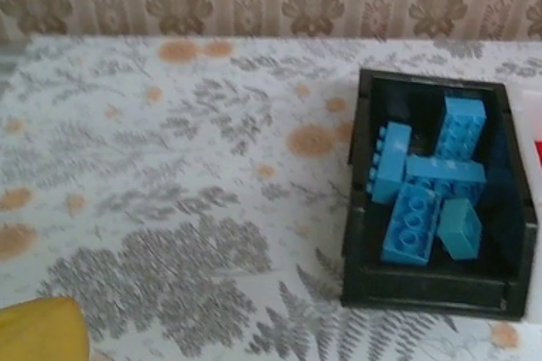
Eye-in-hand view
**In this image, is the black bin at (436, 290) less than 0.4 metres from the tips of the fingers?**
Yes.

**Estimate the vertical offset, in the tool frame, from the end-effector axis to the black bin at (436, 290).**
Down by 0.183 metres.

